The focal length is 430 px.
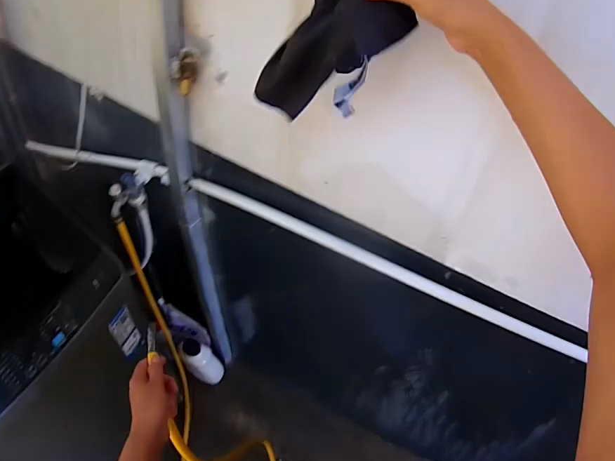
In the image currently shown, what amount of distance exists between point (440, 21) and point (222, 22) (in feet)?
1.269

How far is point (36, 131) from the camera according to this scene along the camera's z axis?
117.9 centimetres

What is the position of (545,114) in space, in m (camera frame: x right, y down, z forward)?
(0.189, -0.089, 0.296)

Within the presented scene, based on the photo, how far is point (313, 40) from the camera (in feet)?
1.279

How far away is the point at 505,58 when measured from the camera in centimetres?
29.8

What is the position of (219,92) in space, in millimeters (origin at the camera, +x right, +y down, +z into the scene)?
(-149, -227, 684)

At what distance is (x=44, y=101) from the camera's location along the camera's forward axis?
1.054 meters

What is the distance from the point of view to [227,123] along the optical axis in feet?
2.374

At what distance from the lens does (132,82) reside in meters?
0.807

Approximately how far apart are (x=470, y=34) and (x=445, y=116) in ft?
0.659

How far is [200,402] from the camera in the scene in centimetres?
220.7

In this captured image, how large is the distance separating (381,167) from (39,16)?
94.7cm

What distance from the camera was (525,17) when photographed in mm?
364

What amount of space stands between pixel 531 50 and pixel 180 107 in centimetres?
60.8

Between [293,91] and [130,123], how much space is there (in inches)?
24.32

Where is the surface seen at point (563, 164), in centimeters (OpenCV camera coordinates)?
(20.5, -5.0, 30.0)

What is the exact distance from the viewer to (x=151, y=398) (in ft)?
1.724
